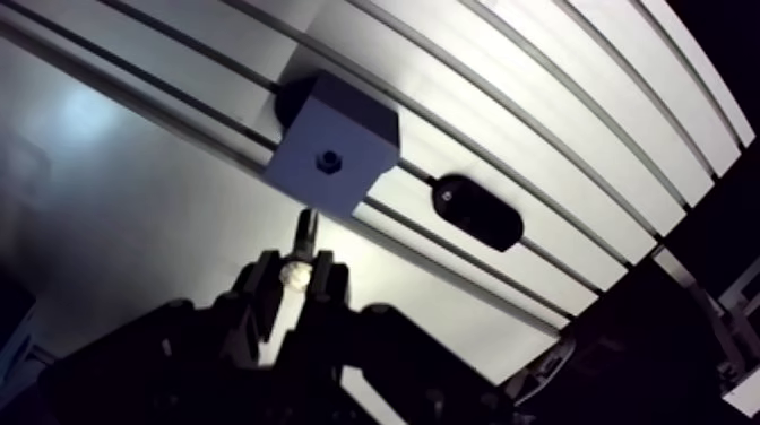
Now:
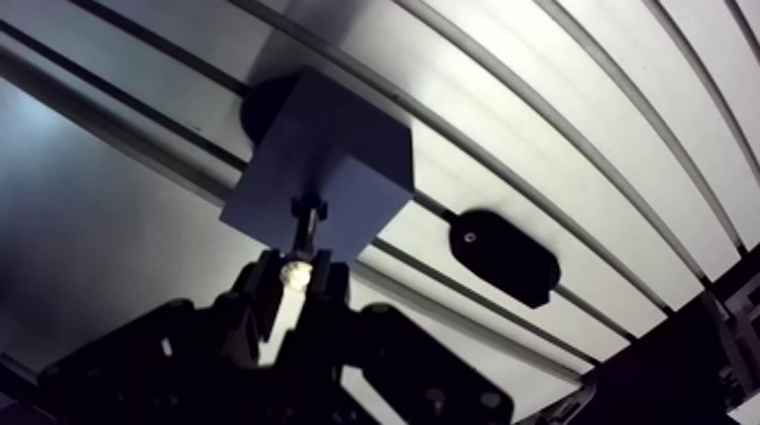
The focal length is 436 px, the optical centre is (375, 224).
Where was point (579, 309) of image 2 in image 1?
[547, 262]
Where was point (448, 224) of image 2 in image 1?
[431, 187]
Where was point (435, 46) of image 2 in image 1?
[413, 53]
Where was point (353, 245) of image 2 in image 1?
[359, 191]
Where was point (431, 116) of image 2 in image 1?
[413, 104]
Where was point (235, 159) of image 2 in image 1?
[268, 142]
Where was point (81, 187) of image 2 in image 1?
[139, 168]
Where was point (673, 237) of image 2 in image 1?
[620, 197]
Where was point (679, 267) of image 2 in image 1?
[630, 223]
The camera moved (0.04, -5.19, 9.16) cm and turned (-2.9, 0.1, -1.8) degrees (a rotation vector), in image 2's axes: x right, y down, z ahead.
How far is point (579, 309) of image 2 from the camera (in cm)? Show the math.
Match in image 1: (547, 262)
Lens distortion: too large to triangulate
Estimated depth ≈ 35.7 cm
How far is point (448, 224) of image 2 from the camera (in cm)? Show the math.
Match in image 1: (431, 187)
Lens distortion: small
Corrected for the turn = (431, 187) rotated by (2.9, -0.1, 1.8) degrees = (432, 166)
Shift in y = 166 − 224 = -58 px
Pixels from centre = 166 − 224 = -58 px
Depth = (focal length × move down − pixels from centre × move ahead) / shift = (436 × (-5.19) − (-58) × 9.16) / (-58) = (-2262.84 − (-531.28)) / (-58) = -1731.56 / (-58) = 29.9 cm
